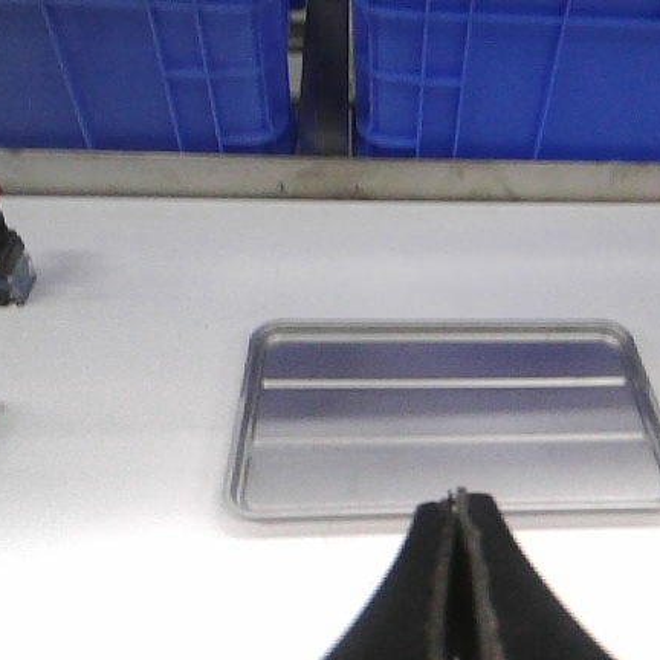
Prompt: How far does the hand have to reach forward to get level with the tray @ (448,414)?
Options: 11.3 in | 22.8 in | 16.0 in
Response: 11.3 in

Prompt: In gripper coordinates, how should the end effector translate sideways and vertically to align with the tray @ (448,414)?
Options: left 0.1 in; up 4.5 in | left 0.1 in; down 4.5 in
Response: left 0.1 in; down 4.5 in

